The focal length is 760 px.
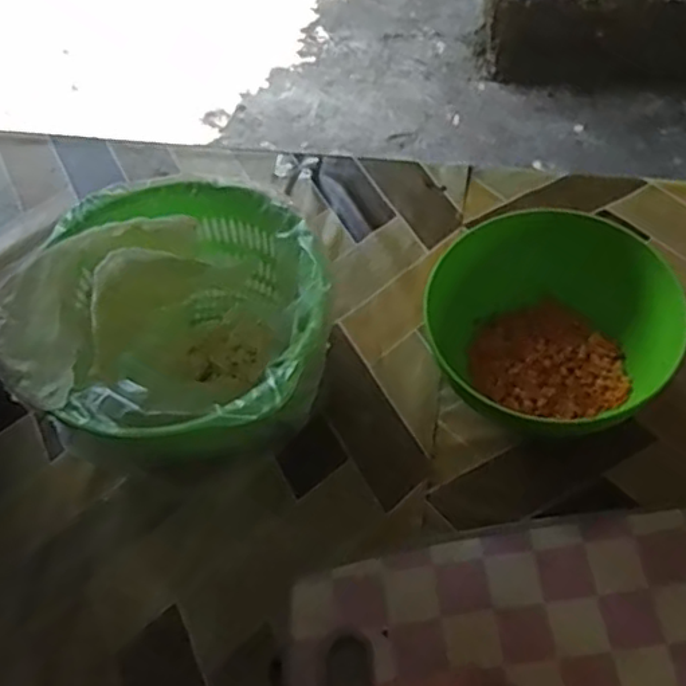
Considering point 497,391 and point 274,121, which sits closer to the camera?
point 497,391

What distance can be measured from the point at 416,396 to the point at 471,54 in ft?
6.522

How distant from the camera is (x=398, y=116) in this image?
7.232 feet

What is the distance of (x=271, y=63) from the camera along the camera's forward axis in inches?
92.70

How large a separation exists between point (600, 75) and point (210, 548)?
2.020m

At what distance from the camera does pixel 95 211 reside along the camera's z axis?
0.595 meters

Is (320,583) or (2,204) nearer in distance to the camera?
(320,583)

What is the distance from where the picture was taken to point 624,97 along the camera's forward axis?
7.086 feet

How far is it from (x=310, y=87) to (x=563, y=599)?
204.8 centimetres

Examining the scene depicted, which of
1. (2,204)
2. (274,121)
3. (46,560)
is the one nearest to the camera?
(46,560)

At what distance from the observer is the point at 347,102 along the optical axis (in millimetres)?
2264

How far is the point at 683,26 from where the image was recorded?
199.9cm

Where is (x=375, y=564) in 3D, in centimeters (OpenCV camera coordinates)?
(2.4, 15.8, 54.2)

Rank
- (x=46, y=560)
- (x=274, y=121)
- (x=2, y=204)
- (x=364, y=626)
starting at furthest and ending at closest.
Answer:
(x=274, y=121) → (x=2, y=204) → (x=46, y=560) → (x=364, y=626)

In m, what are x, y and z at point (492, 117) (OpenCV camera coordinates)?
(0.435, -0.656, 2.181)

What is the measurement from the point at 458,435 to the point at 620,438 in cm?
12.6

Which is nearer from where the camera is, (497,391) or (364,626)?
(364,626)

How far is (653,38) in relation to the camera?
203.8 centimetres

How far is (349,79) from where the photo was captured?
2.326 meters

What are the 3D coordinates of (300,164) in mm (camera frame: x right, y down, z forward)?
(-43, -181, 769)

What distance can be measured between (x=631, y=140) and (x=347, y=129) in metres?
0.805

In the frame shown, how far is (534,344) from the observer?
2.006ft

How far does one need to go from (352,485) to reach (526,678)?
0.182 m
